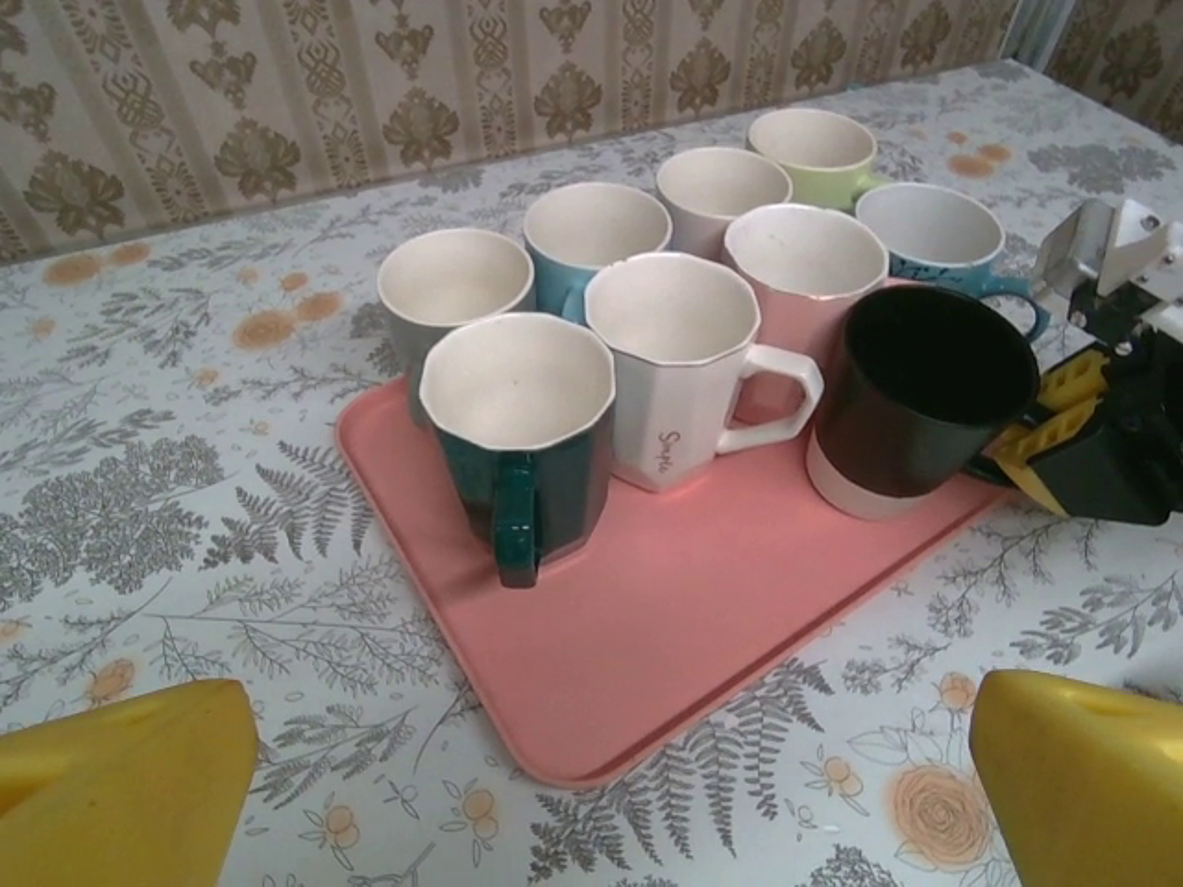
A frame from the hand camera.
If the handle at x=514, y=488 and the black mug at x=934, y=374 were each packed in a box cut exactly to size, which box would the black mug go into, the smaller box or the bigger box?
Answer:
the bigger box
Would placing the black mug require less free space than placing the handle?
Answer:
no
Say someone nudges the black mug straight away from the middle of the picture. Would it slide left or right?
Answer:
right
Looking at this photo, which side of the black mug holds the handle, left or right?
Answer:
left
